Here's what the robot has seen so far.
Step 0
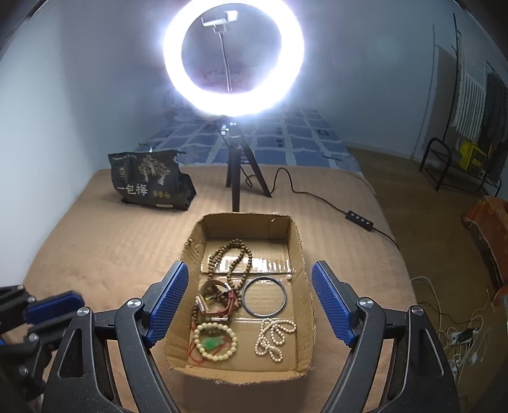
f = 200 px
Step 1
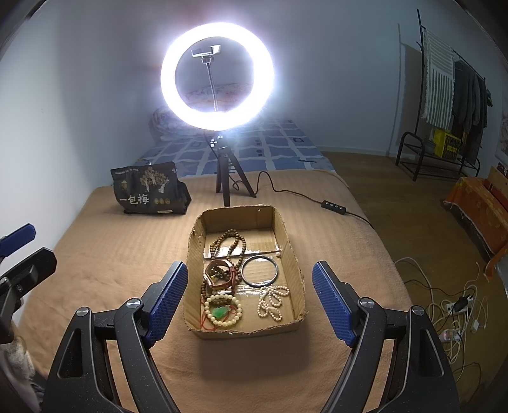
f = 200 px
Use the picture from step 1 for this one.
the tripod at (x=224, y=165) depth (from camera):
47 cm
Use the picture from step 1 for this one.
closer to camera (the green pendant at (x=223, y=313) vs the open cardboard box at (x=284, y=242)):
the green pendant
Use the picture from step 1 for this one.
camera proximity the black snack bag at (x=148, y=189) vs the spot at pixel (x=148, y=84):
the black snack bag at (x=148, y=189)
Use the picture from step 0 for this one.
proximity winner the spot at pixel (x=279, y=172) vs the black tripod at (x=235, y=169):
the black tripod at (x=235, y=169)
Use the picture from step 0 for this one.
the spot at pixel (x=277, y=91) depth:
28 cm
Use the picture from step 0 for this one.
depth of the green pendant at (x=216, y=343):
22 cm
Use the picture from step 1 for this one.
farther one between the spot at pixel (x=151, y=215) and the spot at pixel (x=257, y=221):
the spot at pixel (x=151, y=215)
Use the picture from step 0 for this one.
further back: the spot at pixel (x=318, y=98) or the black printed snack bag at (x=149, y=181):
the spot at pixel (x=318, y=98)
